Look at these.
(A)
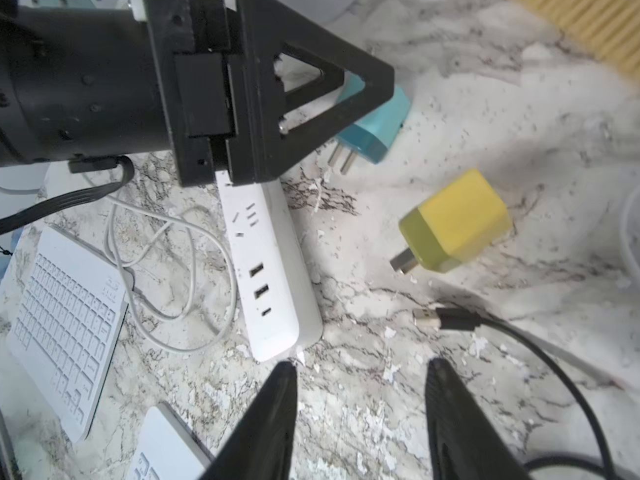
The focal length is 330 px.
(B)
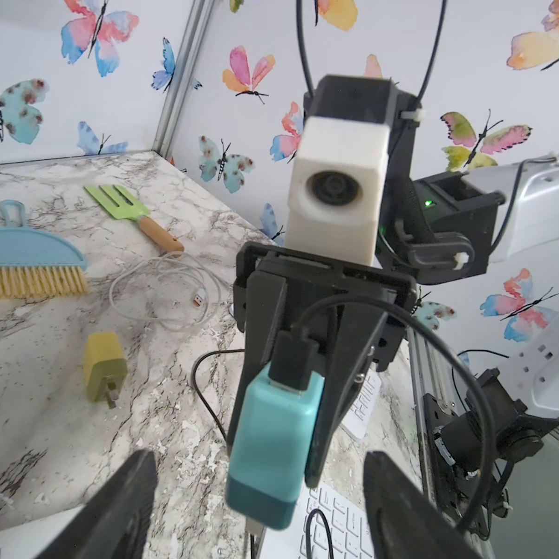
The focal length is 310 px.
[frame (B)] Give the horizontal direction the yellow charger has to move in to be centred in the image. right
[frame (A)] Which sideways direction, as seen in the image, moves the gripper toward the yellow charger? right
